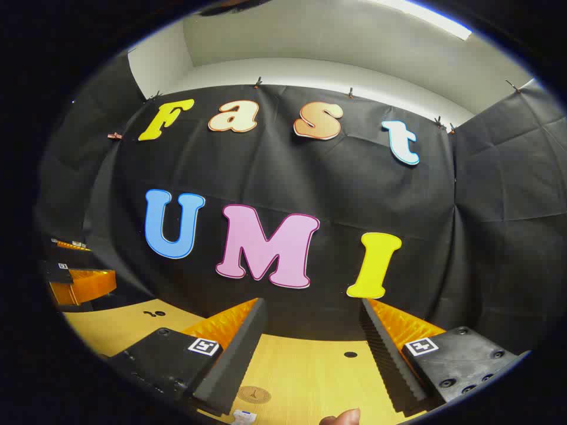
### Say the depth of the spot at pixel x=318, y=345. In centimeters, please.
~58.5 cm

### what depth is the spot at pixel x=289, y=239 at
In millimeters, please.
~661 mm

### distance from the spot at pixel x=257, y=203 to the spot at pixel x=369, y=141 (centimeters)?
~53.9 cm

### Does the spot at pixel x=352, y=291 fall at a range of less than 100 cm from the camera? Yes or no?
Yes

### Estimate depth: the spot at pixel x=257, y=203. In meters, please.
~0.689 m

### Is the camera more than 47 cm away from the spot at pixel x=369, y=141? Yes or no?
Yes

